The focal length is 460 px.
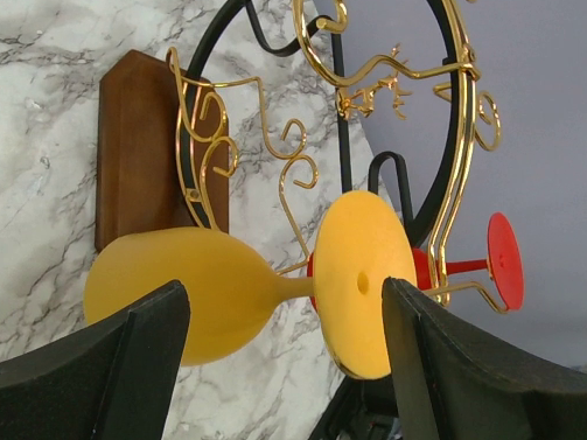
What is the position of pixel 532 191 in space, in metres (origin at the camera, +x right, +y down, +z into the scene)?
(0.356, -0.041, 0.667)

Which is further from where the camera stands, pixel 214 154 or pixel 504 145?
pixel 504 145

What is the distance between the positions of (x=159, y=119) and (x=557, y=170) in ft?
1.76

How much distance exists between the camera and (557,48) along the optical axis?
1.834 ft

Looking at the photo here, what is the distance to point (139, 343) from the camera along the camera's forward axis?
0.341 ft

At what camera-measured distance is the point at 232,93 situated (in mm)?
520

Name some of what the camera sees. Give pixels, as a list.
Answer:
- yellow wine glass [210,297]

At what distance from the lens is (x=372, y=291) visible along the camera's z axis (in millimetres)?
183

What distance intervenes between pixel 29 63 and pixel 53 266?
0.16 m

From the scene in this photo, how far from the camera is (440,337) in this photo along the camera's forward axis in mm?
92

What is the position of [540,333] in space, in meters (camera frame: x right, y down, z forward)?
(0.440, 0.201, 0.790)

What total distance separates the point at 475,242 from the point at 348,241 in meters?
0.66

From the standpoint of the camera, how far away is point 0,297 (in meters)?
0.33

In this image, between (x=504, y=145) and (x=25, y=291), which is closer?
(x=25, y=291)

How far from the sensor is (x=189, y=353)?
22.9 cm

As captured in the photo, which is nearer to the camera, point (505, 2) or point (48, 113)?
point (48, 113)

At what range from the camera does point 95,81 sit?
1.308 ft

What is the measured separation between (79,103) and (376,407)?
51.7 centimetres
